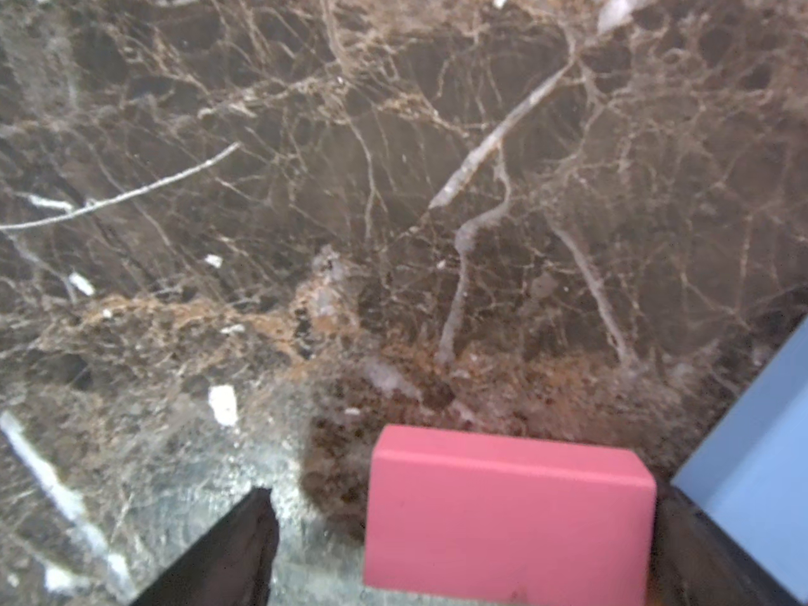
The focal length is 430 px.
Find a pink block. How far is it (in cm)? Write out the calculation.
Location: (501, 518)
Endpoints: (368, 504), (651, 536)
Size in pixels = √((651 - 368)² + (536 - 504)²) = 285 px
Actual size ≈ 6.0 cm
Depth = focal length × actual size / size in pixels = 430 × 6.0 / 285 = 9.1 cm
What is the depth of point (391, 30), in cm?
10.2
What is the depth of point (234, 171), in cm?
10.4
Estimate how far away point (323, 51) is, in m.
0.102
